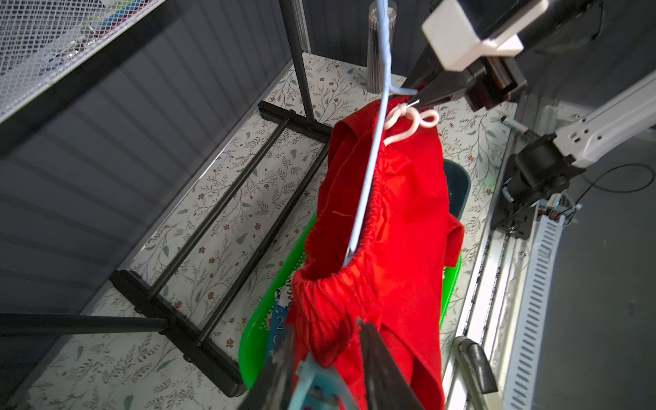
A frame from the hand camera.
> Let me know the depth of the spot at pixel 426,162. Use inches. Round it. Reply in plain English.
The z-distance from the camera to the spot at pixel 426,162 is 9 inches.
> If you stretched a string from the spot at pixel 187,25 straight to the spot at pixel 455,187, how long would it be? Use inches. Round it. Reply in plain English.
A straight line from the spot at pixel 187,25 to the spot at pixel 455,187 would be 27 inches long.
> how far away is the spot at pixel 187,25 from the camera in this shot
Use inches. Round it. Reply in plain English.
The camera is separated from the spot at pixel 187,25 by 21 inches.
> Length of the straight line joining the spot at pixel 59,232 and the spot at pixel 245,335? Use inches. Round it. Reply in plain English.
The spot at pixel 59,232 and the spot at pixel 245,335 sit about 17 inches from each other.
